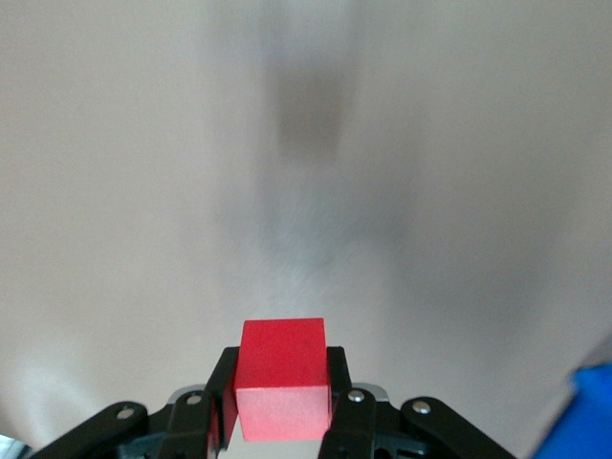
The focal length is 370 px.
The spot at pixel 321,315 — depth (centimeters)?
Estimated at 30.9 centimeters.
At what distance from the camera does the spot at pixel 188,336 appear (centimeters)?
32.1 centimeters or so.
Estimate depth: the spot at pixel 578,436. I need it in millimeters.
It's 363 millimeters away.
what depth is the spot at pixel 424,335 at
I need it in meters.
Looks like 0.323 meters.
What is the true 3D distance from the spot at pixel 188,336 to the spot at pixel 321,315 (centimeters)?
About 11.8 centimeters, straight-line.
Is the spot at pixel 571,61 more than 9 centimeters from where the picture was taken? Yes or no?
Yes
